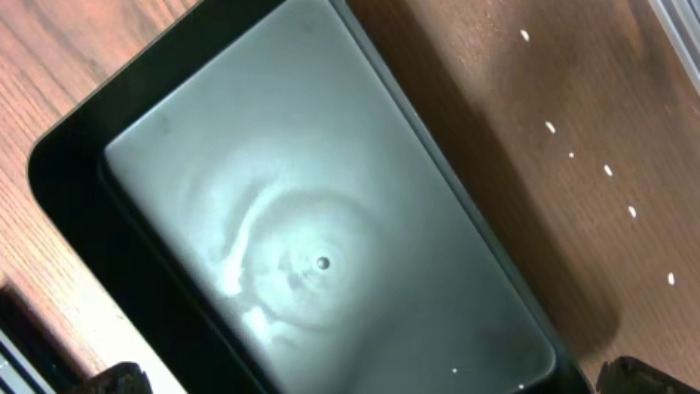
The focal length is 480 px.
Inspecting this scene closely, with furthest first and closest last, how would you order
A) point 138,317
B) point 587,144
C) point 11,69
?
1. point 11,69
2. point 138,317
3. point 587,144

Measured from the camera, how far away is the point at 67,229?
0.841ft

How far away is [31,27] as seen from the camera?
0.914 ft

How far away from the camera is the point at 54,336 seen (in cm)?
32.4

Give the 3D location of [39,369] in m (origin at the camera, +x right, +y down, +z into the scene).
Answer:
(-0.200, 0.111, 0.312)

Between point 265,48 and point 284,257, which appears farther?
point 284,257

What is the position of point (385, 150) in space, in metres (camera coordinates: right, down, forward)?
(0.019, -0.024, 0.254)

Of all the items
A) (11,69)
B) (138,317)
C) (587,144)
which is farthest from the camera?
(11,69)

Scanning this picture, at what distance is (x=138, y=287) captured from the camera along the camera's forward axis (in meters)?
0.27

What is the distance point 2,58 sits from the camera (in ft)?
0.94

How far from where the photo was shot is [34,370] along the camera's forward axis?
311 millimetres

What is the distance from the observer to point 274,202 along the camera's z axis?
0.893 feet

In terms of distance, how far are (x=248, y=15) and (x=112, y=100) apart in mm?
80

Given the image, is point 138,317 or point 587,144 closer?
point 587,144

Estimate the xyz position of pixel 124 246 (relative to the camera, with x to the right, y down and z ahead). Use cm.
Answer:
(-12.9, 2.8, 28.0)

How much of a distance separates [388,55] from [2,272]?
0.933 feet

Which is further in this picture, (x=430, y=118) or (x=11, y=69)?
(x=11, y=69)

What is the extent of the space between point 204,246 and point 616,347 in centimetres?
24.1

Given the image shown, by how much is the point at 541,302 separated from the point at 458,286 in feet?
0.15

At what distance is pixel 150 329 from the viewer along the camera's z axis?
264 millimetres

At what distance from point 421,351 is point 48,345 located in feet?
0.81

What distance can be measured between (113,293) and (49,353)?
4.38 inches

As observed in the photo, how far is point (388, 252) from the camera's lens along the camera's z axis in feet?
0.87
